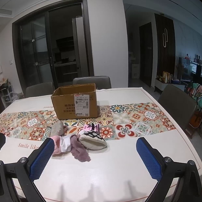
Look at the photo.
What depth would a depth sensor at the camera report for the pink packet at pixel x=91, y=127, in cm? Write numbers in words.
forty-three centimetres
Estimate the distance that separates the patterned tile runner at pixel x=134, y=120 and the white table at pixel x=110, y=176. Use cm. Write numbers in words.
thirty-two centimetres
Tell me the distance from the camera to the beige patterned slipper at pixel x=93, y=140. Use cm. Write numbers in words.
thirty-four centimetres
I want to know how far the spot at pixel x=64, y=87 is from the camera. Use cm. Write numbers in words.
fifty-nine centimetres
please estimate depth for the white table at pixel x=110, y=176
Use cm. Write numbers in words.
twenty-six centimetres
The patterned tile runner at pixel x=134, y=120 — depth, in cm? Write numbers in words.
fifty centimetres
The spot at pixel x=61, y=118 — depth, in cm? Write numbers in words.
fifty-three centimetres
